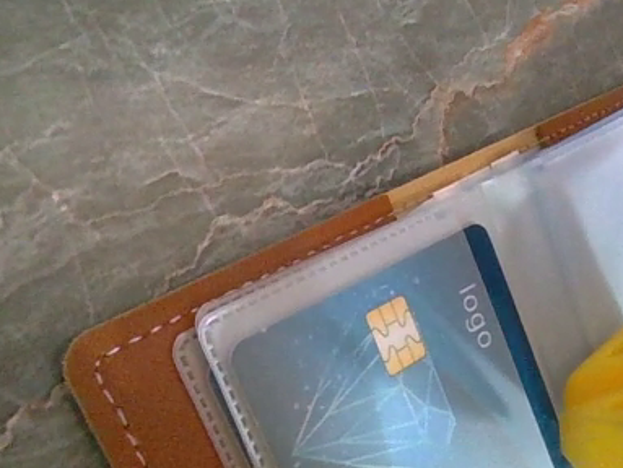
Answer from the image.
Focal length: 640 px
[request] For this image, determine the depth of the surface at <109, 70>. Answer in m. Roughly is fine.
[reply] It's roughly 0.10m from the lens.
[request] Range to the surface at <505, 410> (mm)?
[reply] Somewhere near 111mm.
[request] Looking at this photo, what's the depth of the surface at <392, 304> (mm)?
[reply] It's 104mm away.
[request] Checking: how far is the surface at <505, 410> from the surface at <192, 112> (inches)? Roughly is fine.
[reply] It's about 3in.
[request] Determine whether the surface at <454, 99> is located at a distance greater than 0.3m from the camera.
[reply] no
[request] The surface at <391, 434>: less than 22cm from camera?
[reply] yes
